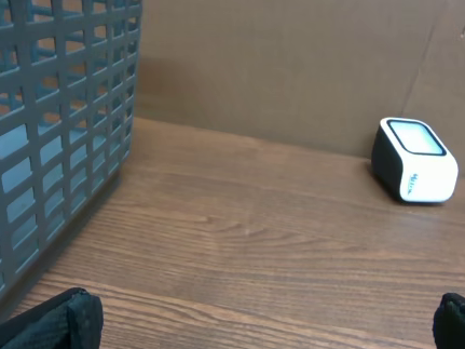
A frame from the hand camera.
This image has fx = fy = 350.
How far are the tips of the gripper jaws from the basket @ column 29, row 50? (in inches) A rough figure will do.
8

